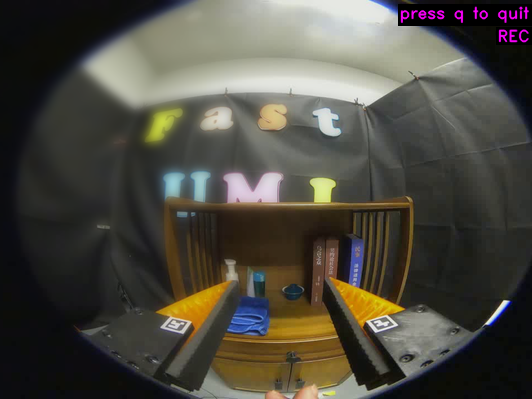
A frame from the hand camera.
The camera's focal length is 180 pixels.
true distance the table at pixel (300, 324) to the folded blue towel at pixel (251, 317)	6 inches
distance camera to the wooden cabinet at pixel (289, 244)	26 inches
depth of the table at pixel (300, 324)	15 inches
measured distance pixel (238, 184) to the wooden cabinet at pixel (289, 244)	20 inches
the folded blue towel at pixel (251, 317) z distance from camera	14 inches
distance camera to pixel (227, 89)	46 inches
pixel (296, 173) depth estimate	40 inches
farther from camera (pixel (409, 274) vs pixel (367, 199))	Pixel (367, 199)
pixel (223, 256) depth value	26 inches
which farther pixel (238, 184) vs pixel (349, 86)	Pixel (349, 86)
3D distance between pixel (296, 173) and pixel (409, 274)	37 inches
